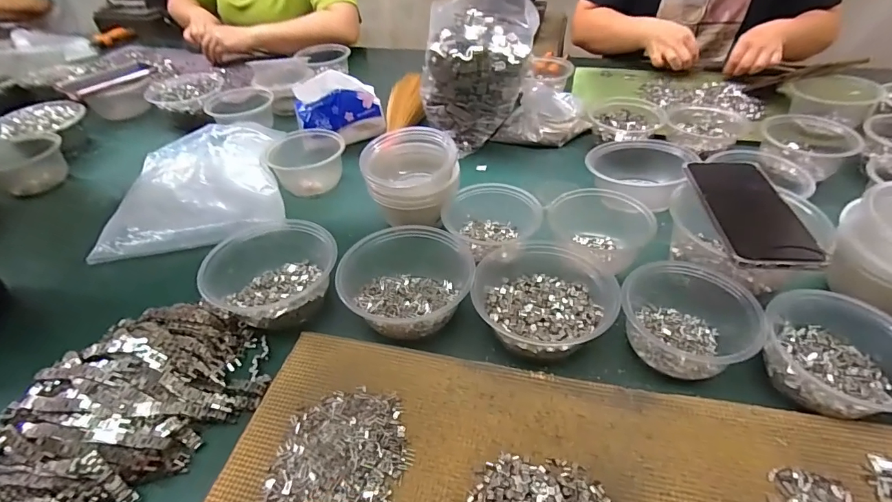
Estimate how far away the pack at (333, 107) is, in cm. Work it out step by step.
Opposite edges: (294, 107), (382, 107)
True size across the view ≈ 14.7 cm
Apparent size = 382 − 294 = 88 px
Focal length ≈ 440 px
Distance from the camera = focal length × true size ÷ apparent size = 440 × 14.7 ÷ 88 = 73.5 cm
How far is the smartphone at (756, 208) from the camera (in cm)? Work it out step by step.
Opposite edges: (686, 164), (824, 265)
True size across the view ≈ 17.0 cm
Apparent size = √((824 − 686)² + (265 − 164)²) = 171 px
Distance from the camera = focal length × true size ÷ apparent size = 440 × 17.0 ÷ 171 = 43.7 cm
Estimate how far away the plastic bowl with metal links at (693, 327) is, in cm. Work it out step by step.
Opposite edges: (624, 321), (765, 321)
True size across the view ≈ 13.6 cm
Apparent size = 765 − 624 = 141 px
Distance from the camera = focal length × true size ÷ apparent size = 440 × 13.6 ÷ 141 = 42.4 cm
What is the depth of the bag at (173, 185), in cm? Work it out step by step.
Opposite edges: (91, 250), (285, 217)
True size across the view ≈ 28.9 cm
Apparent size = √((285 − 91)² + (250 − 217)²) = 197 px
Distance from the camera = focal length × true size ÷ apparent size = 440 × 28.9 ÷ 197 = 64.5 cm
